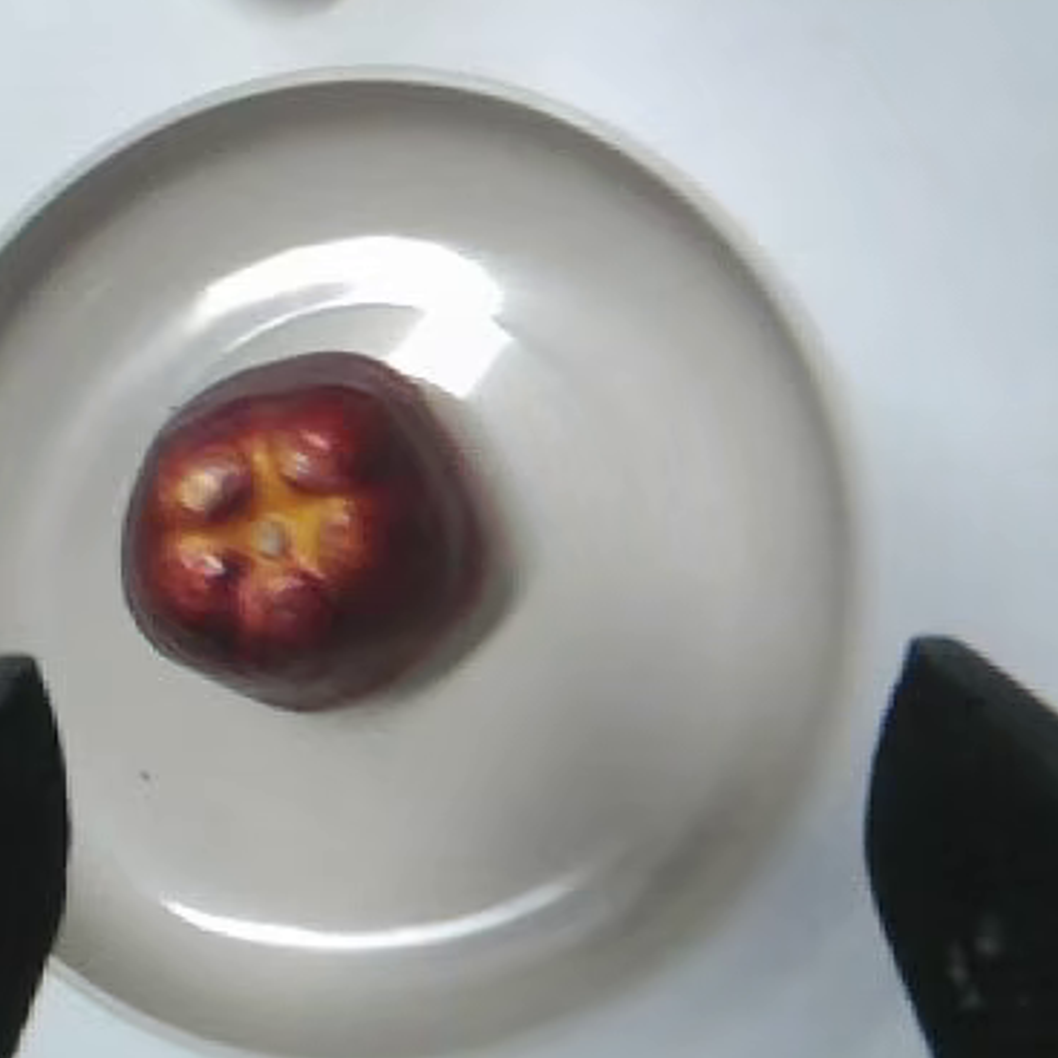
Question: Let me know the depth of the apple. Answer in inches. Roughly is fine. Leave out the unit.
Answer: 11

Question: To pick up the apple, how wide is it across in inches? Roughly is fine. Leave out the unit.
Answer: 3

Question: If you stretched a string from the apple at (304, 549) straight to the plate at (439, 866), how long would it be in inches? Roughly is fine. Leave out the unit.
Answer: 3

